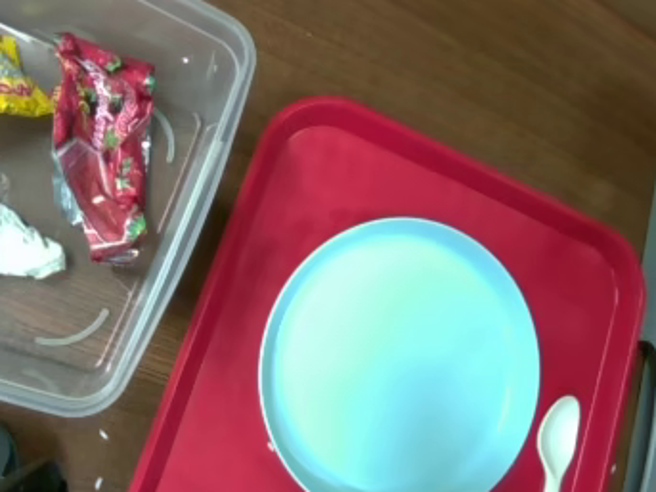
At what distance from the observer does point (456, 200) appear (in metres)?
0.42

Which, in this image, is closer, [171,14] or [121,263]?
[171,14]

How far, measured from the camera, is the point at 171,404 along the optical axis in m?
0.34

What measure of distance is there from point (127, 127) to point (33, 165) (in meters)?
0.05

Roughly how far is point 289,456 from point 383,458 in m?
0.06

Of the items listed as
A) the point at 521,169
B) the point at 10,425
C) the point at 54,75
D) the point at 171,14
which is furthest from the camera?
the point at 521,169

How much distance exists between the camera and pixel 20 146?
34.4 centimetres

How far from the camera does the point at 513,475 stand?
1.315ft

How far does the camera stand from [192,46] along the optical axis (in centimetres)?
30.9

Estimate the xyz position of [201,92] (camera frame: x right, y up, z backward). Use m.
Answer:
(-0.067, 0.082, -0.345)

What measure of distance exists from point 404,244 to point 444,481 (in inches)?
5.98

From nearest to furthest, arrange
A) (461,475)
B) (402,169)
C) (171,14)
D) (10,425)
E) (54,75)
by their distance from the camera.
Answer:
(171,14)
(10,425)
(54,75)
(461,475)
(402,169)

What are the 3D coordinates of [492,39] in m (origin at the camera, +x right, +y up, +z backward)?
(0.121, 0.151, -0.452)

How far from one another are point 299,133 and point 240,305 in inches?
4.45

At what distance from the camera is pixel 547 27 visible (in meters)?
0.47

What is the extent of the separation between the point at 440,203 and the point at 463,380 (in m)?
0.12

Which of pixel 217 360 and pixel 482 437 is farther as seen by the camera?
pixel 482 437

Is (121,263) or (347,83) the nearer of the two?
(121,263)

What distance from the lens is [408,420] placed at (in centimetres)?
38.3

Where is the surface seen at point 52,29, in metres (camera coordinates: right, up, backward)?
(-0.143, 0.113, -0.340)

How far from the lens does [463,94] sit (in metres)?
0.44

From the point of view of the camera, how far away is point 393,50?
0.42 metres

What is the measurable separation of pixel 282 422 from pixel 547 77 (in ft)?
1.04
